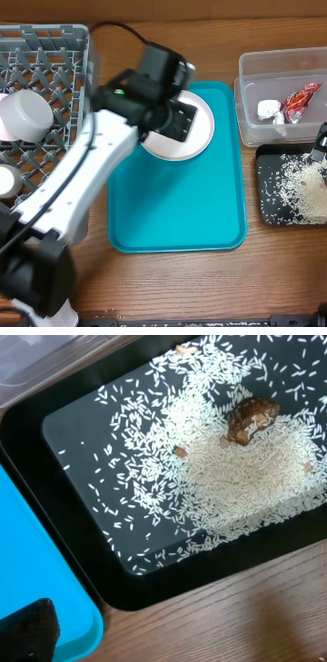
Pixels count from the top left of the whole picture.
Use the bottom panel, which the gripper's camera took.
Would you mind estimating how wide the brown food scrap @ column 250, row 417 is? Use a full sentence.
The true width of the brown food scrap @ column 250, row 417 is 25 mm.
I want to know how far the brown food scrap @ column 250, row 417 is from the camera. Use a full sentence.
The distance between the camera and the brown food scrap @ column 250, row 417 comes out to 231 mm.
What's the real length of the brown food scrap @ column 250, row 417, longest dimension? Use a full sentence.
Along its longest axis, the brown food scrap @ column 250, row 417 measures 42 mm.
